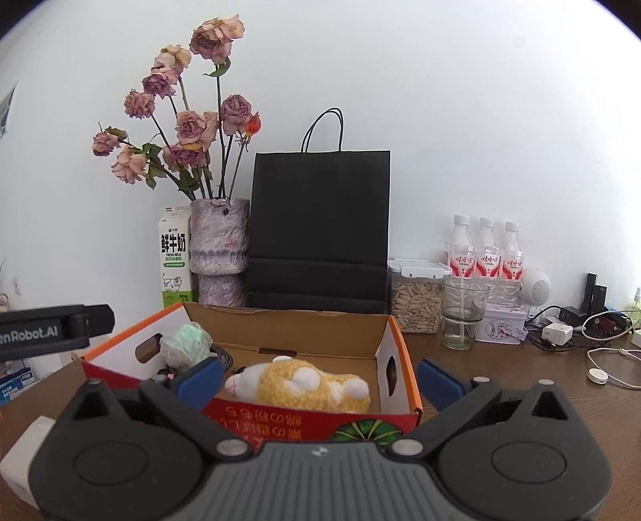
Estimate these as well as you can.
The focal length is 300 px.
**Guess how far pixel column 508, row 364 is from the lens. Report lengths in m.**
About 0.386 meters

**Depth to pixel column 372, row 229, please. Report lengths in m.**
About 0.479 meters

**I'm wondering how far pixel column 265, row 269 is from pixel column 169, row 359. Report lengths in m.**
About 0.258 meters

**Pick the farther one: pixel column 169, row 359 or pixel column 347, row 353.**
Pixel column 347, row 353

